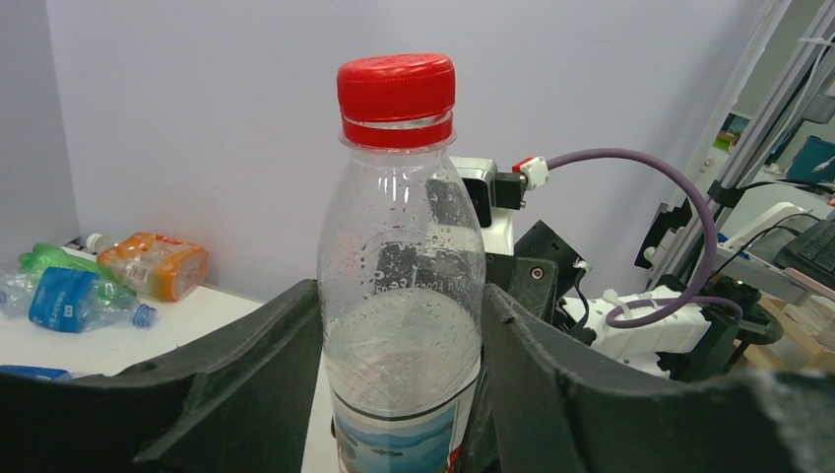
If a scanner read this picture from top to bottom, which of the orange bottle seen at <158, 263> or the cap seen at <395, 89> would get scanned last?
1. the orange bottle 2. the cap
1.
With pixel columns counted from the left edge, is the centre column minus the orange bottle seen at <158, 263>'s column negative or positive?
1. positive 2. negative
1.
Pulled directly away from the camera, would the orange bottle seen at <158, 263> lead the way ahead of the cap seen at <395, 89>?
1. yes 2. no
1.
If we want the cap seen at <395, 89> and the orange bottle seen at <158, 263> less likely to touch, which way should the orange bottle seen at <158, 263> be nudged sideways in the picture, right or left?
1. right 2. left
2.
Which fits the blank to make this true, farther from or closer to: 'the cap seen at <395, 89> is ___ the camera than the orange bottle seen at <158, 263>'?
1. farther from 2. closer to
2.
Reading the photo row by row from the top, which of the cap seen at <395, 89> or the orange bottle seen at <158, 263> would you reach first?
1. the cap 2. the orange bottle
1.
